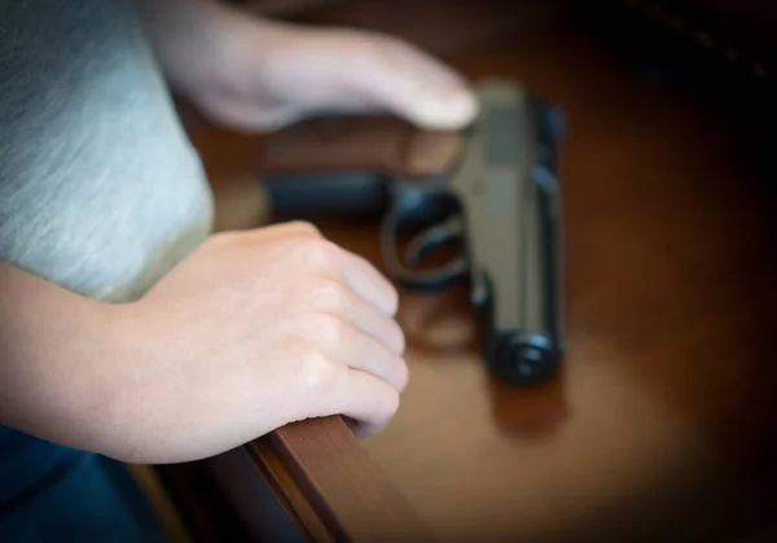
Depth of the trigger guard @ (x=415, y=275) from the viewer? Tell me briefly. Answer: About 26.7 in from the camera.
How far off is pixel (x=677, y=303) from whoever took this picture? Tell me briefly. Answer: Estimated at 26.4 in.
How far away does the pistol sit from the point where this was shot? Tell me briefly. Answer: Maybe 26.3 in.
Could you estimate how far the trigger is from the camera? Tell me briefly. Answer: Looks like 27.0 in.
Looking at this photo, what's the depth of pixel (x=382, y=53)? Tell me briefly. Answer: Somewhere near 28.1 in.
